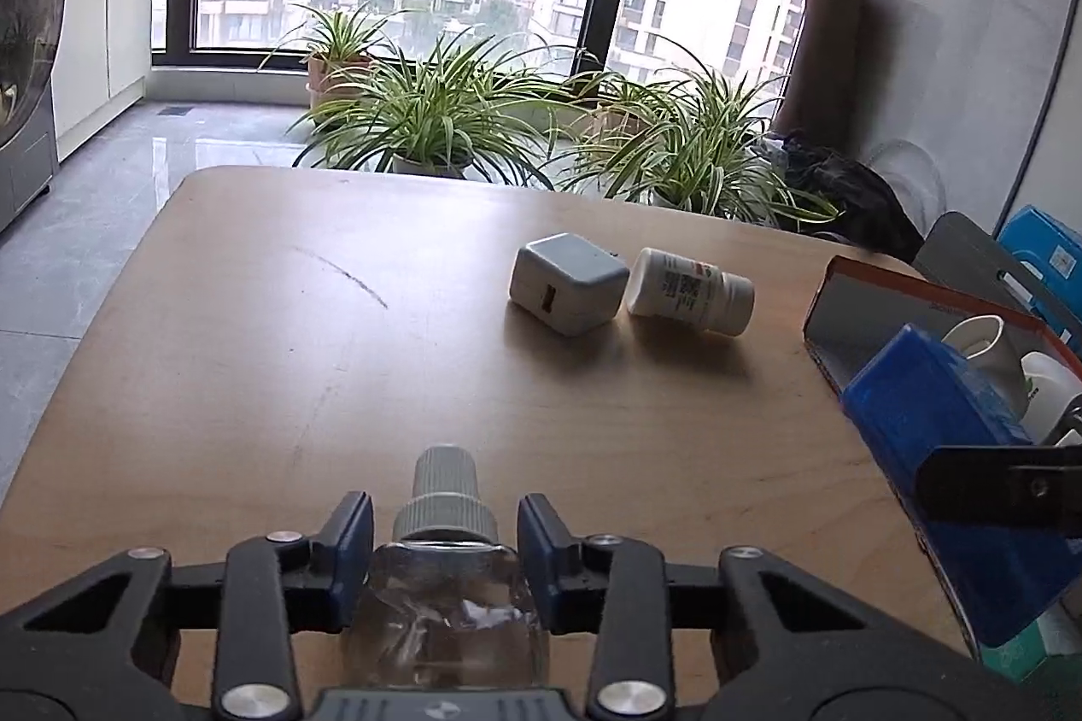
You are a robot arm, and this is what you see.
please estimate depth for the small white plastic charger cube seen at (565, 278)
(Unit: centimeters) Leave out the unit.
26.5

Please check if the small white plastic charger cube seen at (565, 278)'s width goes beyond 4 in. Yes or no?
no

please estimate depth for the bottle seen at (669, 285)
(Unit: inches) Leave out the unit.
11.0

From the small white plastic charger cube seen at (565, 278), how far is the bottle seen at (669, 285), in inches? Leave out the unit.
2.1

